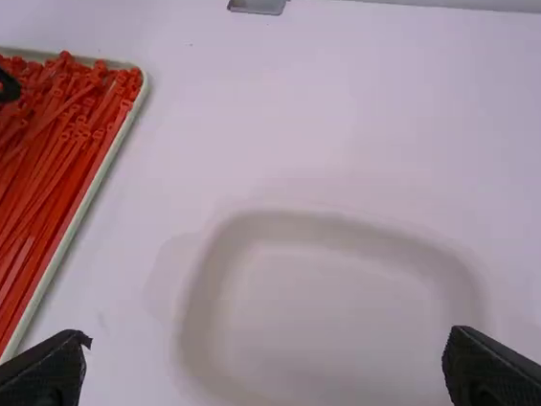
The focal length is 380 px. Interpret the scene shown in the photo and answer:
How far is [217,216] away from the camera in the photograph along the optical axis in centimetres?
30.8

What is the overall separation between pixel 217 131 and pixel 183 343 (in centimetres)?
19.0

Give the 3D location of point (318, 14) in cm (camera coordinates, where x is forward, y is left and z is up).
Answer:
(40.6, -5.1, 20.1)

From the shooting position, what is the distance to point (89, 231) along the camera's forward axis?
31.5 cm

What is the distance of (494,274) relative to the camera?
264mm

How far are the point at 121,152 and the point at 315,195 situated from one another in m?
0.186

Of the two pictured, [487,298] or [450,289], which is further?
[450,289]

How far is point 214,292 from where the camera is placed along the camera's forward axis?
270 mm

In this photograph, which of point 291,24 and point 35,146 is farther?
point 291,24

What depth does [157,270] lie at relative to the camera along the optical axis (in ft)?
0.961

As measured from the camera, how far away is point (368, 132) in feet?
1.080

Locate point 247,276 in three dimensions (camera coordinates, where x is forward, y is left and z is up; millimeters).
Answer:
(281, 17, -55)

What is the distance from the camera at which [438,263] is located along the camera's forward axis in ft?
0.829

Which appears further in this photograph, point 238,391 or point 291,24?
point 291,24

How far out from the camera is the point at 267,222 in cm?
27.4

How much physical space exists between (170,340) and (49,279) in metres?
0.128

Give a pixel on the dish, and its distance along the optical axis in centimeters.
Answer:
[330, 295], 26.8 centimeters

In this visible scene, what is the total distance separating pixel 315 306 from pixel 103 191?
0.210m
